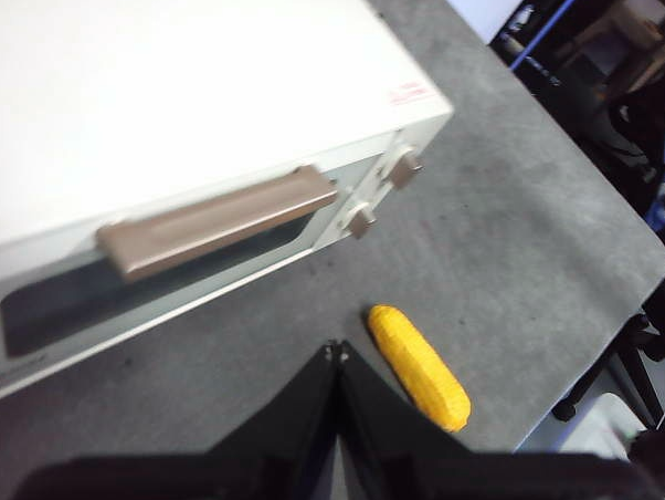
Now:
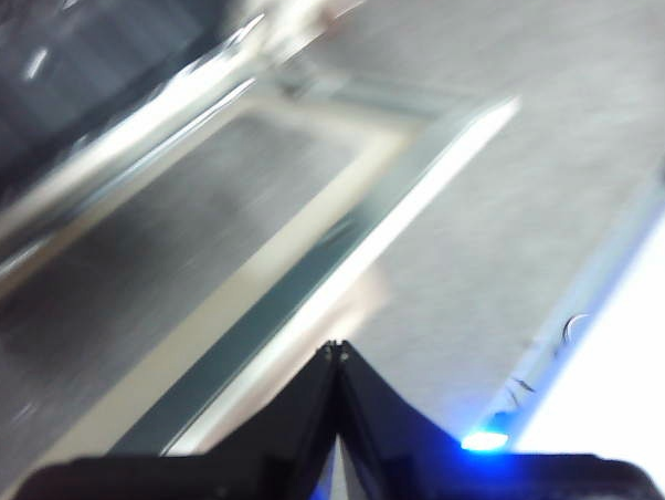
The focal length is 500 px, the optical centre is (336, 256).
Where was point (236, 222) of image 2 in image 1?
[289, 332]
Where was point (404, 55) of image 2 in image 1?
[418, 250]
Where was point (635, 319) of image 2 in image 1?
hidden
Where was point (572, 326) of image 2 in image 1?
hidden
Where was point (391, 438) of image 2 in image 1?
on the gripper
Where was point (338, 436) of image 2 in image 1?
on the gripper
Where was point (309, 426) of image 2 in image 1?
on the gripper
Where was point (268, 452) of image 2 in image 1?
on the gripper
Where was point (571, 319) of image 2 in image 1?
hidden
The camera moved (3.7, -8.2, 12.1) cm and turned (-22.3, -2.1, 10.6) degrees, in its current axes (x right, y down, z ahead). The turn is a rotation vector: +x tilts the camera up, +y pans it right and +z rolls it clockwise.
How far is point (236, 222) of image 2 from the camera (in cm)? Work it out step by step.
Match in image 1: (289, 332)
Lens distortion: small
With the camera's turn undone = (289, 332) rotated by (22.3, 2.1, -10.6) degrees = (304, 142)
Shift in y = 142 − 222 = -80 px
Pixels from centre = 142 − 256 = -114 px
Depth = (focal length × move down − pixels from centre × move ahead) ÷ shift = (500 × (-8.2) − (-114) × 12.1) ÷ (-80) = (-4100 − (-1379.4)) ÷ (-80) = -2720.6 ÷ (-80) = 34.0 cm
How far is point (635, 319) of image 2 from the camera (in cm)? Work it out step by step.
Match in image 1: hidden, so can't triangulate
Estimated depth ≈ 41.8 cm
